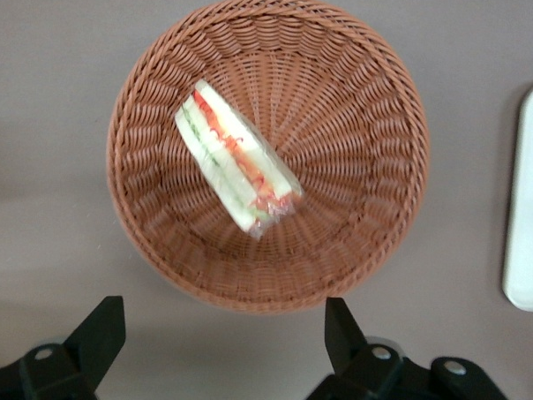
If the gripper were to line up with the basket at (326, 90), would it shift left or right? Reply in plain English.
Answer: The lateral correction needed for the basket at (326, 90) is to the right.
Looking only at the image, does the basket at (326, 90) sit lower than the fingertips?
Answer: No.
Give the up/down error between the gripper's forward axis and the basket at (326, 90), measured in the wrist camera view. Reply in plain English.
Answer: In the gripper frame, the vertical correction needed to align with the basket at (326, 90) is 12.2 centimeters up.
